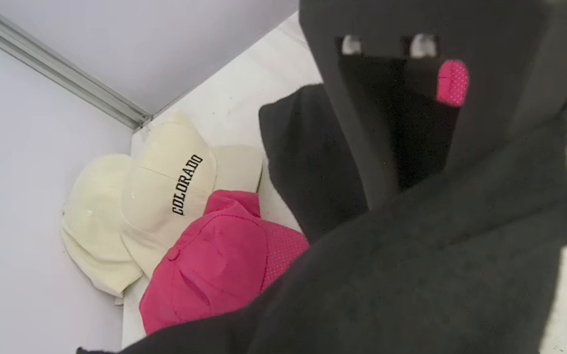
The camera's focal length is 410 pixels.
From the camera's point of view, which is nearer: the spot at pixel column 20, row 313 or the spot at pixel column 197, row 275?
Answer: The spot at pixel column 197, row 275
What distance separates the spot at pixel column 48, row 145 from the camera?
Answer: About 67.9 cm
which of the spot at pixel column 142, row 121 and the spot at pixel column 50, row 50 does the camera see from farther away
Answer: The spot at pixel column 142, row 121
